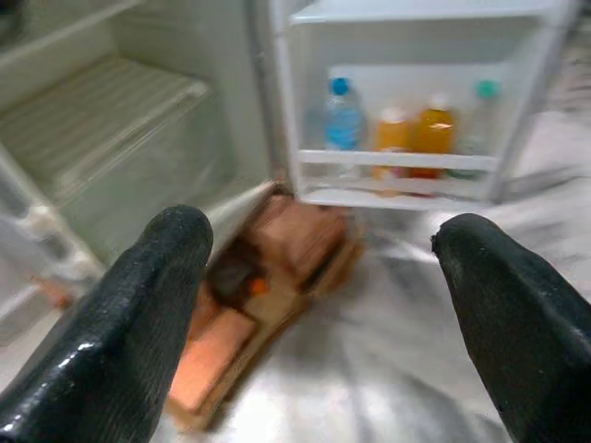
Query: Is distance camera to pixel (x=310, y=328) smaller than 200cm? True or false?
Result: true
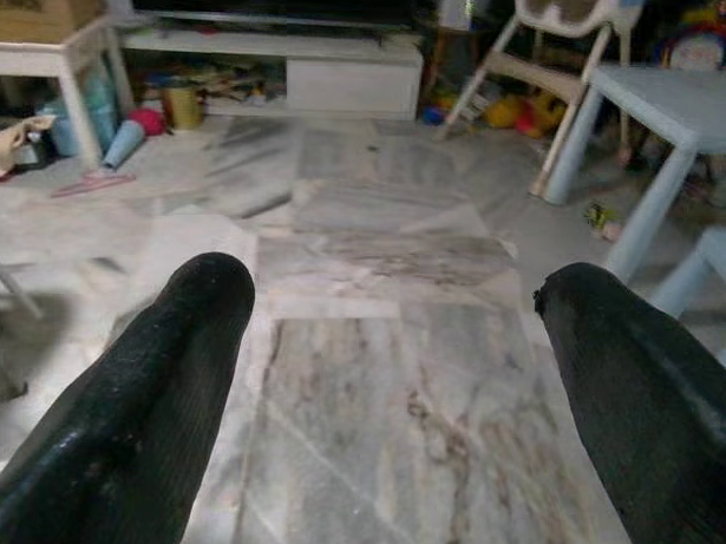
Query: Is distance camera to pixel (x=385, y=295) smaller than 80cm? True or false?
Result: false
